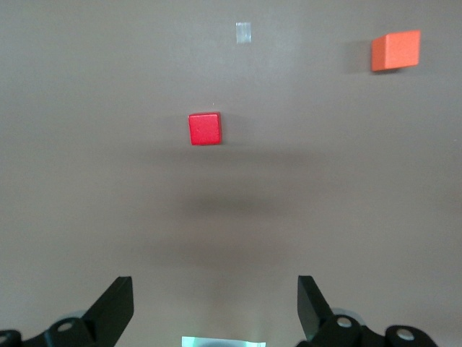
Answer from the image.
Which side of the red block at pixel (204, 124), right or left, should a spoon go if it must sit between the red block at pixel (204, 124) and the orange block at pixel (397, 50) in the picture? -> right
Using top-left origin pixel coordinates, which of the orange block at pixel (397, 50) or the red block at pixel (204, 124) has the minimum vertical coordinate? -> the orange block
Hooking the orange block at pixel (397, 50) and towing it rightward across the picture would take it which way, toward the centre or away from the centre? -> away from the centre
